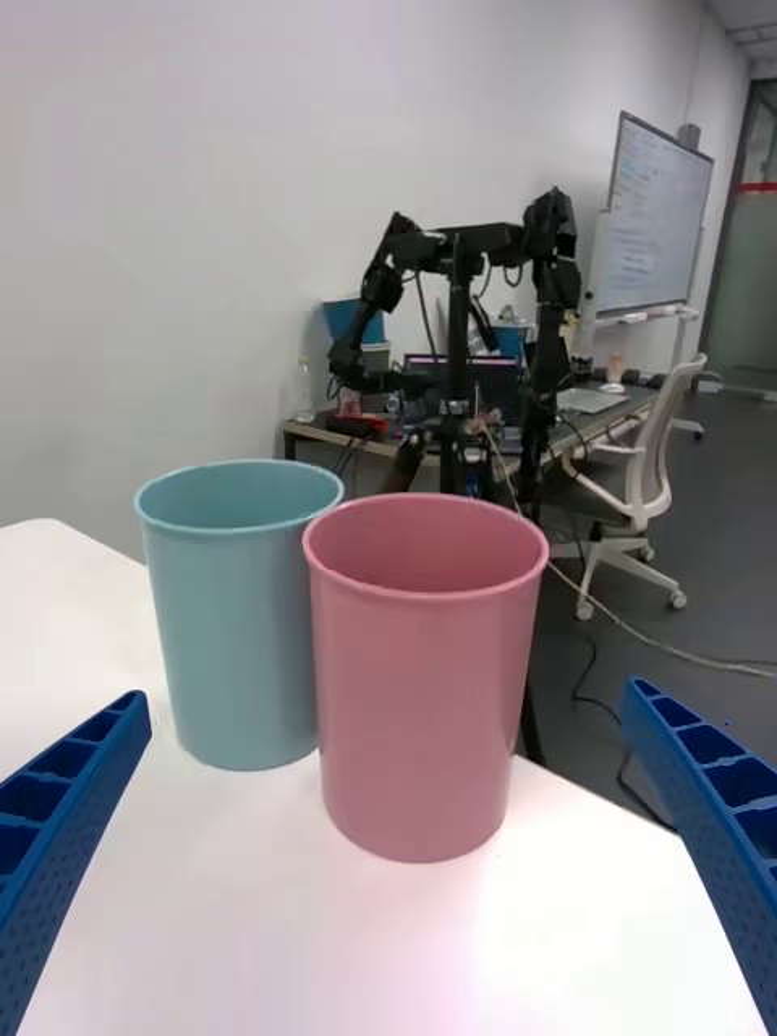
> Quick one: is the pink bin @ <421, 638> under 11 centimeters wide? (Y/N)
N
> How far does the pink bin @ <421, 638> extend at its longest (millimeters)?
About 267 millimeters, I think.
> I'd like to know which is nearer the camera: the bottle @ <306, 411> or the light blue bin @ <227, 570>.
I'd say the light blue bin.
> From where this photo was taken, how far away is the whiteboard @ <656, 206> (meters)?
I'd say 3.488 meters.
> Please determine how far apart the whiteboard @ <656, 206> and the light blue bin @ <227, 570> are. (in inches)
Around 153.0 inches.
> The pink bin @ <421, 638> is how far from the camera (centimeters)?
Around 36.9 centimeters.
